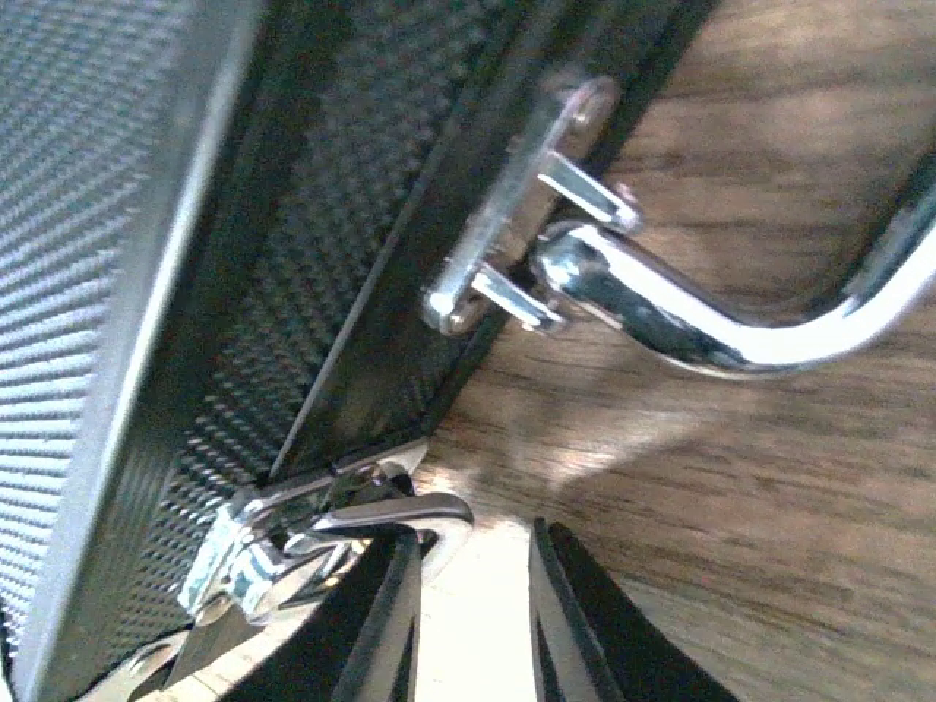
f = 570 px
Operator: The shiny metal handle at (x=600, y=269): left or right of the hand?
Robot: Right, no doubt.
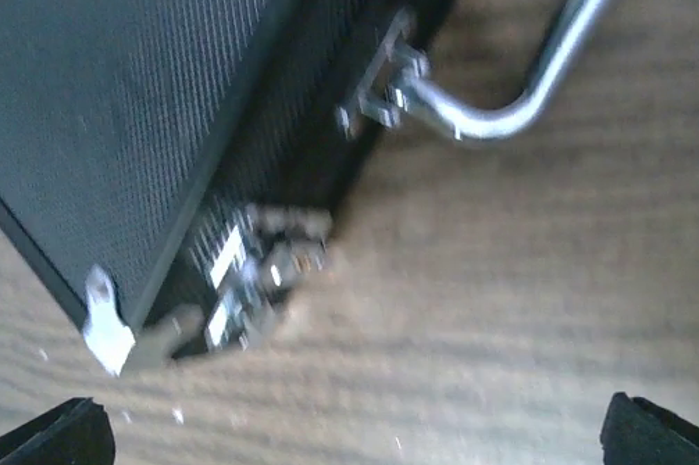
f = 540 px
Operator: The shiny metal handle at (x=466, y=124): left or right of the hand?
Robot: Right, no doubt.
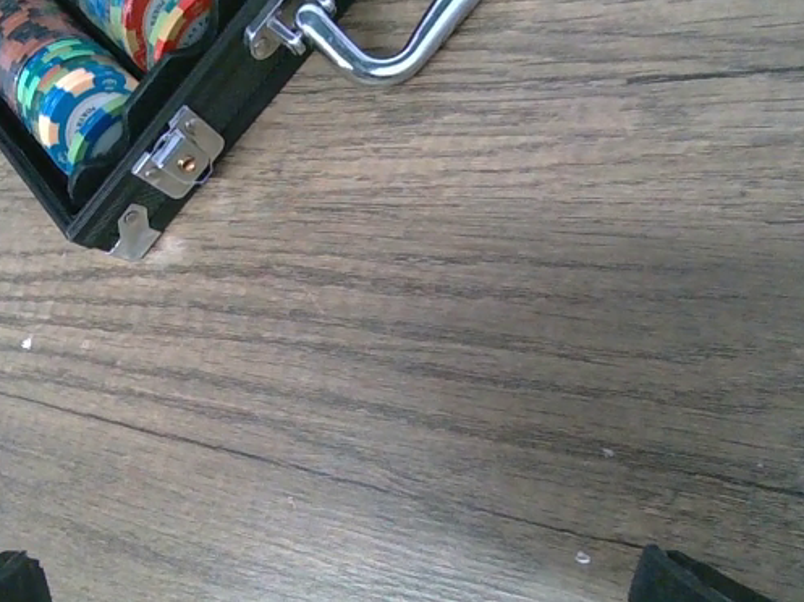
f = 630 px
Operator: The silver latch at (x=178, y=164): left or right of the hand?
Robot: Left, no doubt.
